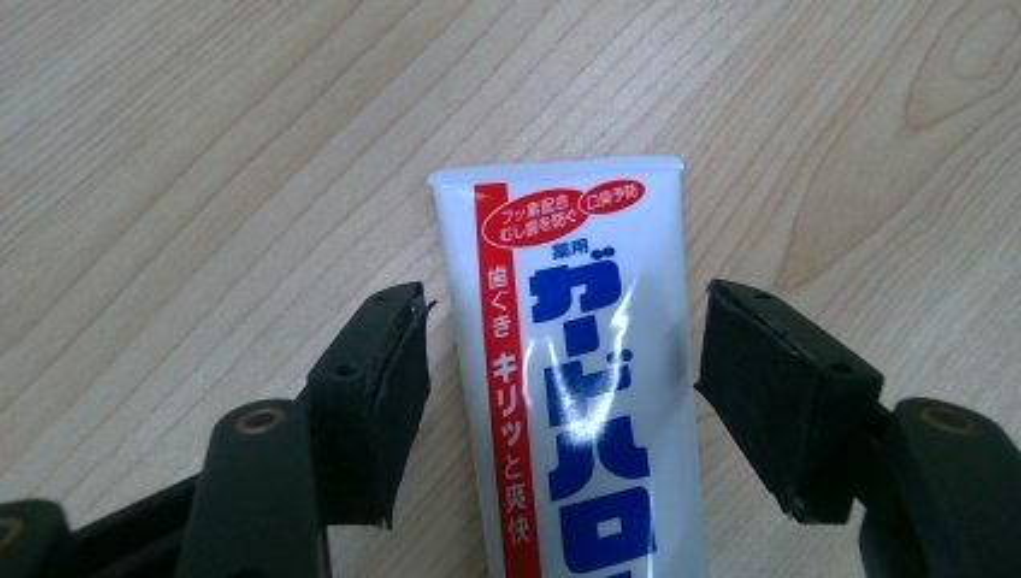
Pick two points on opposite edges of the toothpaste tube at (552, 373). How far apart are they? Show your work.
True size ≈ 4.7 cm
Edge pixels: (463, 379), (687, 365)
Size in the image = √((687 − 463)² + (379 − 365)²) = 224 px
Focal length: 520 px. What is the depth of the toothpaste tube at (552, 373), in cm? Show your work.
Depth = focal length × true size ÷ size in the image = 520 × 4.7 ÷ 224 = 10.9 cm
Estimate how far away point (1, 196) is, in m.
0.13
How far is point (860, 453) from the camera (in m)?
0.07
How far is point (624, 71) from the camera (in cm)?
13.6
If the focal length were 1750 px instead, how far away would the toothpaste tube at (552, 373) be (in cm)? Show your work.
Depth = focal length × true size ÷ size in the image = 1750 × 4.7 ÷ 224 = 36.7 cm
